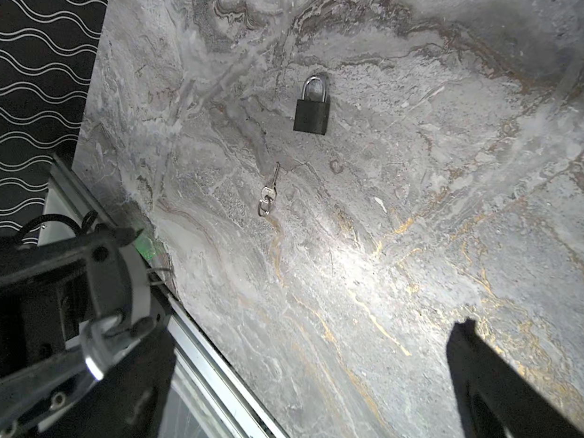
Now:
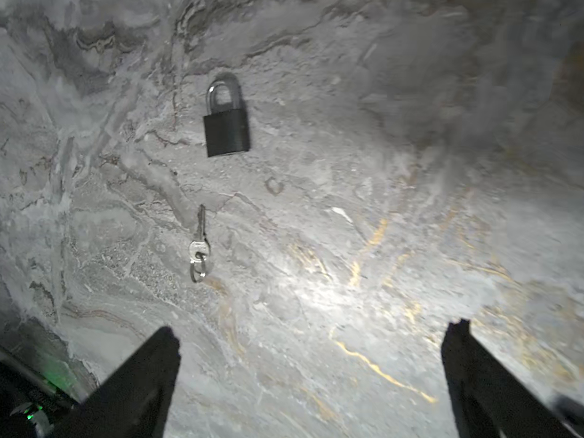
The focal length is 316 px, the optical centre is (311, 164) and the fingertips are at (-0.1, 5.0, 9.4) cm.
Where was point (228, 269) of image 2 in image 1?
[286, 215]
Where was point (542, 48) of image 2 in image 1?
[570, 133]
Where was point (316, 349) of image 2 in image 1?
[334, 291]
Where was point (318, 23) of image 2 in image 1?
[404, 56]
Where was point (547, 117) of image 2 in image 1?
[556, 185]
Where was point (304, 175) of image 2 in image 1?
[361, 166]
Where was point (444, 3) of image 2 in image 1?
[506, 73]
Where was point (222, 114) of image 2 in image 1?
[313, 102]
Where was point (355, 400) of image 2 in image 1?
[352, 335]
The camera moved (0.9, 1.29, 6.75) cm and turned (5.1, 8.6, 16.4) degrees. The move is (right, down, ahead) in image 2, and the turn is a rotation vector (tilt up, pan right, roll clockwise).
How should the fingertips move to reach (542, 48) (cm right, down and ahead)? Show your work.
In image 1: (570, 133)
Lens distortion: small
Without the rotation = (570, 133) rotated by (-5.1, -8.6, -16.4) degrees = (484, 105)
Disparity in x = 484 - 542 = -58 px
Pixels from centre = 484 - 311 = 173 px
Depth = (focal length * move right - pixels from centre * move ahead) / disparity = (316 * 0.9 - 173 * 6.75) / (-58) = (284.4 - 1167.75) / (-58) = -883.35 / (-58) = 15.2 cm
Right of the camera: about 11.1 cm
Down from the camera: about -5.3 cm
From the fingertips = (right, down, depth) - fingertips = (11.1, -5.3, 15.2) - (-0.1, 5.0, 9.4) = (11.2, -10.3, 5.8) cm
If I closed now, would that point be between the fingertips? no
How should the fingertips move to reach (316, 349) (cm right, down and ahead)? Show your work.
In image 1: (334, 291)
Lens distortion: small
Without the rotation = (334, 291) rotated by (-5.1, -8.6, -16.4) degrees = (327, 318)
Disparity in y = 318 - 349 = -31 px
Pixels from centre = 318 - 164 = 154 px
Depth = (focal length * move down - pixels from centre * move ahead) / disparity = (316 * 1.29 - 154 * 6.75) / (-31) = (407.64 - 1039.5) / (-31) = -631.86 / (-31) = 20.4 cm
Right of the camera: about 0.4 cm
Down from the camera: about 11.2 cm
From the fingertips = (right, down, depth) - fingertips = (0.4, 11.2, 20.4) - (-0.1, 5.0, 9.4) = (0.5, 6.2, 11.0) cm
If I closed now, would that point be between the fingertips? no
